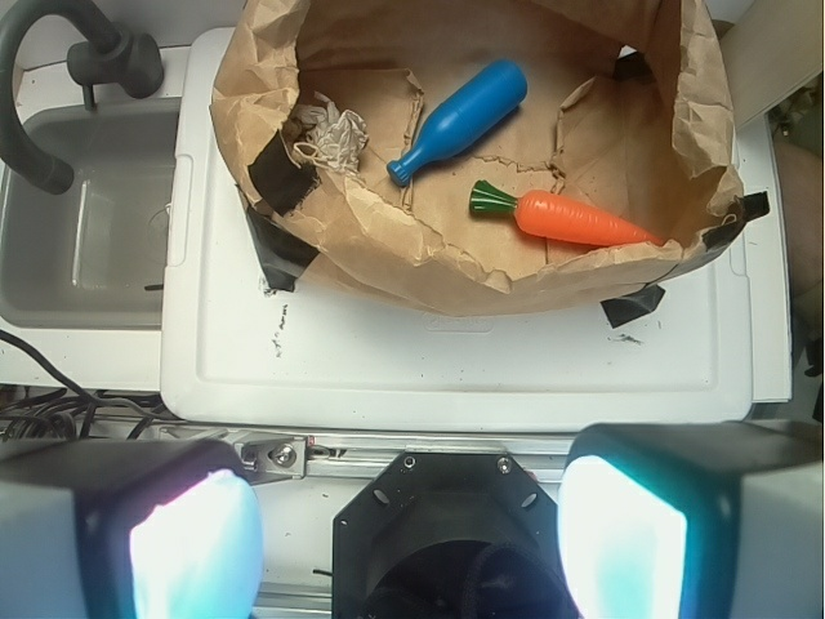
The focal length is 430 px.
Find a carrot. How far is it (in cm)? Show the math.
Position in the image: (580, 219)
Edge pixels: (562, 240), (571, 198)
Apparent size = √((571 − 562)² + (240 − 198)²) = 43 px
Real size ≈ 2.7 cm
Distance = focal length × real size / apparent size = 430 × 2.7 / 43 = 27.0 cm
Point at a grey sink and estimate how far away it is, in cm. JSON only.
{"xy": [90, 219], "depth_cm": 37.9}
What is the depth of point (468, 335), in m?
0.29
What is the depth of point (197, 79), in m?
0.31
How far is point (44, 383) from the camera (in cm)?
31.4
